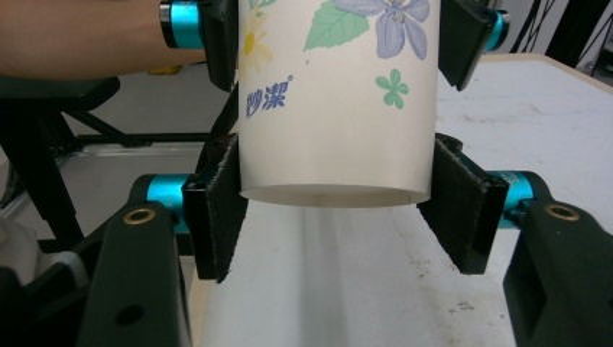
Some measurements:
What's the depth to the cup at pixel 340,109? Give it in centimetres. The depth is 7 cm.
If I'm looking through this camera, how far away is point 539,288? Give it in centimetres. I'd estimate 7 cm.
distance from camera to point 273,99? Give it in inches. It's roughly 3 in from the lens.
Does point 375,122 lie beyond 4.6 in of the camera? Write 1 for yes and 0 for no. 0
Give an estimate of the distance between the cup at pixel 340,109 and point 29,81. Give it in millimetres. That's roughly 547 mm.
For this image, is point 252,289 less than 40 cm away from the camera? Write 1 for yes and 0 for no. 1
